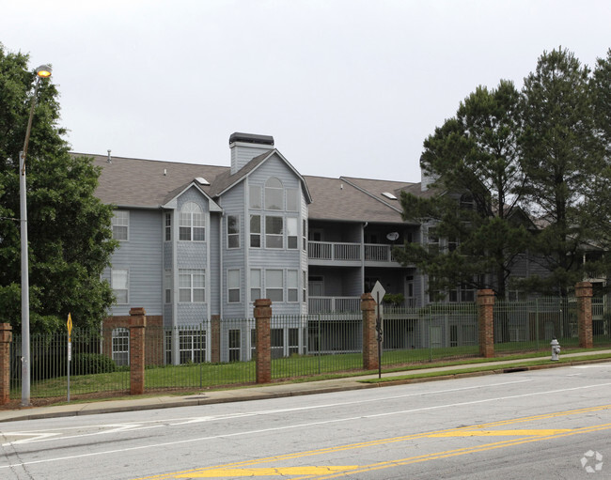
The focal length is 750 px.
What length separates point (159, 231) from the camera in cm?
3850

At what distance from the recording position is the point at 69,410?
64.9 ft

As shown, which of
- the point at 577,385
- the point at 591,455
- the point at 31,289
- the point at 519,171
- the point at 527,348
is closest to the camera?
the point at 591,455

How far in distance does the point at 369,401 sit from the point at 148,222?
23.3 m

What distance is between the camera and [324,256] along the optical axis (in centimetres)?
4253

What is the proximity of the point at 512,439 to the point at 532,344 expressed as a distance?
22521mm

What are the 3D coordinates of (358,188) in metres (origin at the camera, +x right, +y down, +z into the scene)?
(3.42, -3.33, 48.22)

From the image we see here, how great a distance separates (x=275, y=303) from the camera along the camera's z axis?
39062 millimetres

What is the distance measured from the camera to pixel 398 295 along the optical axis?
42.0 meters

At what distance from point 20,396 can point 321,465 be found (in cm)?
1743

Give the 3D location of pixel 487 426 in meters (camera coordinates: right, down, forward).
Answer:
(2.97, 3.05, 12.21)

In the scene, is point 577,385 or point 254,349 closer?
point 577,385

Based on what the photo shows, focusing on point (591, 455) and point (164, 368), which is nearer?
point (591, 455)

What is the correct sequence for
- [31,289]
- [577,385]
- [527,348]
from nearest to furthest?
1. [577,385]
2. [31,289]
3. [527,348]

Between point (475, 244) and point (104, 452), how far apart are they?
26.9 meters

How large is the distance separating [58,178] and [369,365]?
42.3ft

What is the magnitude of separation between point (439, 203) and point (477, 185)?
2064 millimetres

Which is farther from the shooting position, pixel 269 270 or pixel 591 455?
pixel 269 270

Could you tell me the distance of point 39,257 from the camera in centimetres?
2653

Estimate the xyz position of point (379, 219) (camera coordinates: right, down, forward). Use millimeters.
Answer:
(4258, -1193, 43156)

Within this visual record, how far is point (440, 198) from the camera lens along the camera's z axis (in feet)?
125

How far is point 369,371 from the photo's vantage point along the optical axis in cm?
2628

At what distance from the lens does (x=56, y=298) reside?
1037 inches
